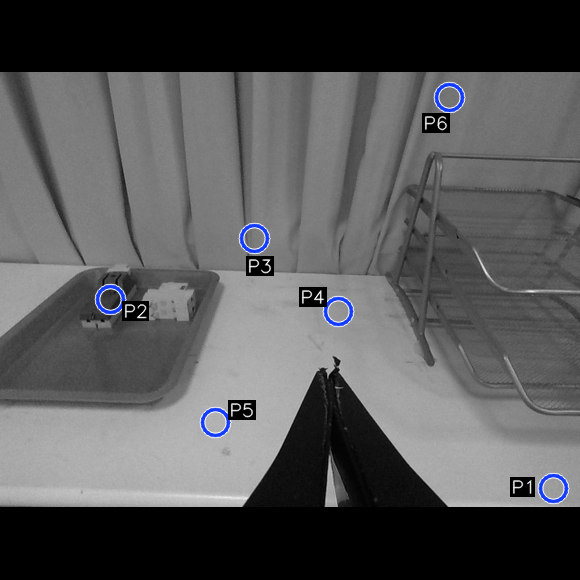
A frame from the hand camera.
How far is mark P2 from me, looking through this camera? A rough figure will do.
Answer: 59 centimetres
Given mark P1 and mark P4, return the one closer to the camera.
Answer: mark P1
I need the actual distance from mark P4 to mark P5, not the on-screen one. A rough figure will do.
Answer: 30 centimetres
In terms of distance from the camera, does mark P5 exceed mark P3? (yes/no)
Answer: no
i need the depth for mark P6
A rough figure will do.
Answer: 56 centimetres
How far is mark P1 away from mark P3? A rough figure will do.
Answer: 57 centimetres
